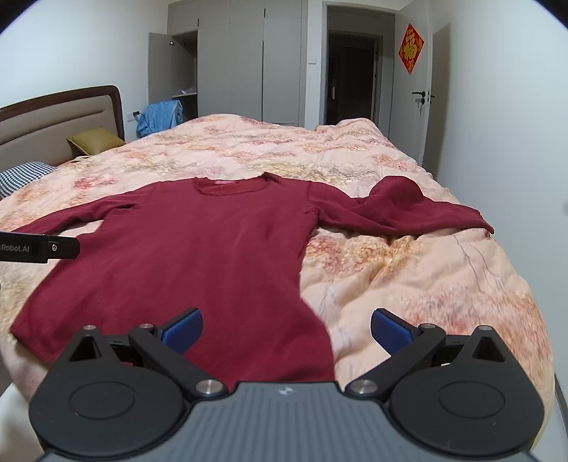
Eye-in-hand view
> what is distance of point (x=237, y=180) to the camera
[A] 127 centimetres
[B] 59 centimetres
[B]
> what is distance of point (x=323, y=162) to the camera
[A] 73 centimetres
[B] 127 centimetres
[A]
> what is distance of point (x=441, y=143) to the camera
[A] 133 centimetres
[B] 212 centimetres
[B]
